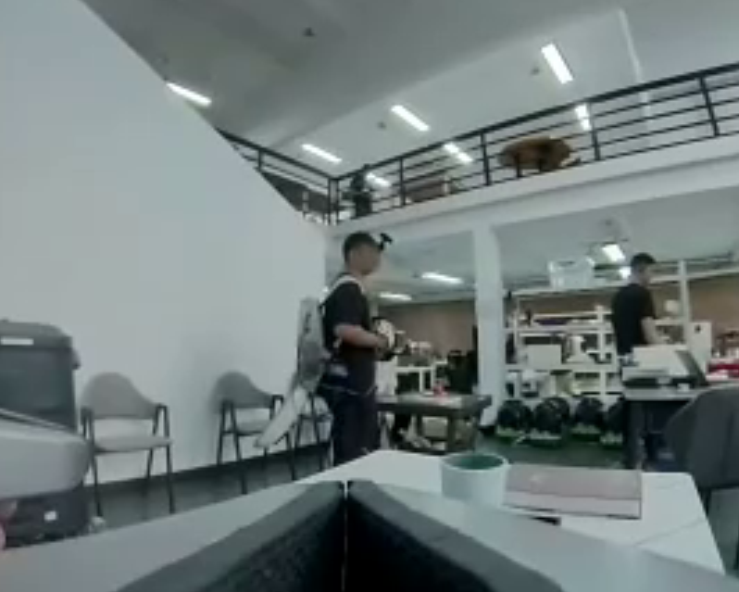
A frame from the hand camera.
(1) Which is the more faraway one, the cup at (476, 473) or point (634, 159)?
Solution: point (634, 159)
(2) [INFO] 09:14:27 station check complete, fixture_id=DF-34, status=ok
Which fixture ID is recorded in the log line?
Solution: DF-34
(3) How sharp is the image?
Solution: Slightly blurry and low in detail
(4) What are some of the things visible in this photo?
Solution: There are chairs, a white table with a cup on it, shelves, people and an upper level with a black railing.
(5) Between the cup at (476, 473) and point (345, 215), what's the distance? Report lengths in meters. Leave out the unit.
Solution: 5.86
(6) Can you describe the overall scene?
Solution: This is a large indoor workspace with white walls and an upper level. A couple of people in dark shirts stand among tables and shelves, and dark gripper parts fill the bottom edge of the view.
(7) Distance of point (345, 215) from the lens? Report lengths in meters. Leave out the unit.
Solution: 6.12
